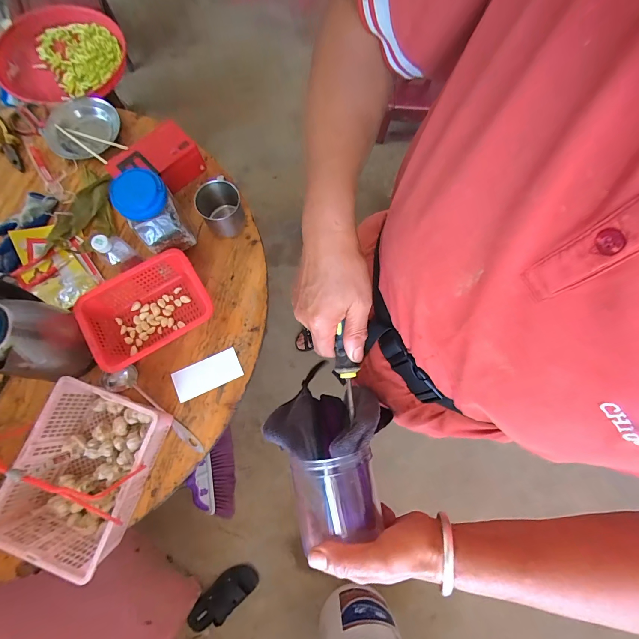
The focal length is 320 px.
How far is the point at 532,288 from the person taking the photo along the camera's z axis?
0.189m

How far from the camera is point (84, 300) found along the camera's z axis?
0.654 m

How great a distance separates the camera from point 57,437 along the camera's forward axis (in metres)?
0.636

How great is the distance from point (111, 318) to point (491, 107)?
81.3 centimetres

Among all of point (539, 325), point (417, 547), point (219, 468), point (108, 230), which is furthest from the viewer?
point (219, 468)

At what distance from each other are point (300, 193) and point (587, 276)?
5.104 feet

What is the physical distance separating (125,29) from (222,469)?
7.463 ft

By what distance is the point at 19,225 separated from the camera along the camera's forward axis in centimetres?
74.8

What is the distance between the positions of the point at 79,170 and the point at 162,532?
3.959ft

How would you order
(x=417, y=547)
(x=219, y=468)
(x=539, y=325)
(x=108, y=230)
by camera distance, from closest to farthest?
(x=539, y=325) < (x=417, y=547) < (x=108, y=230) < (x=219, y=468)

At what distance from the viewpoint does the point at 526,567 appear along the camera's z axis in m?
0.254

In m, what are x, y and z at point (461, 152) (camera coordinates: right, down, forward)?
(0.088, -0.103, 0.196)

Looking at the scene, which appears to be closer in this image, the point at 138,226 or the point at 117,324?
the point at 138,226

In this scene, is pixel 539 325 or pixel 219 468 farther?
pixel 219 468

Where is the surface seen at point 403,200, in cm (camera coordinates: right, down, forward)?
(6.8, -9.5, 25.5)

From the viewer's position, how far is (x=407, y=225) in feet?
0.812

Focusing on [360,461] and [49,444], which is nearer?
[360,461]

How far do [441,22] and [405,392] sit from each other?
0.326 m

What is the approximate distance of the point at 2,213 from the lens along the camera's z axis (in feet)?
2.515

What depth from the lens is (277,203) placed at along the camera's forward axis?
5.185ft

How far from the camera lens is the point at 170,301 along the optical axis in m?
0.742

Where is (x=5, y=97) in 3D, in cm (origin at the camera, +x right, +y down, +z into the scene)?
(-132.2, -93.4, 133.7)

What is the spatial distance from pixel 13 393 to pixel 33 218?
0.406 metres
